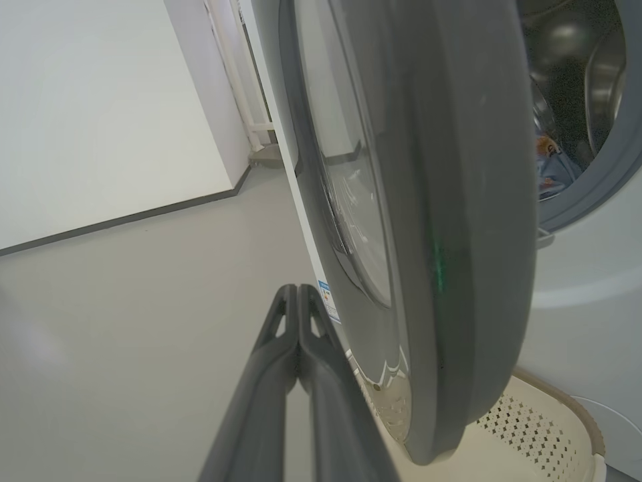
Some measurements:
Prompt: What's the camera depth reading for the surface at x=178, y=322?
Response: About 928 mm

Prompt: Give me the direct distance from the surface at x=97, y=369 to the surface at x=162, y=377.
Response: About 238 mm

Prompt: At what distance from the camera does the surface at x=97, y=369 appear?
Response: About 810 mm

Prompt: Please compute the straight-line distance between the surface at x=18, y=228 and the surface at x=561, y=356.
Response: About 2686 mm

Prompt: What distance separates the surface at x=162, y=377 from the camera?
Response: About 739 mm

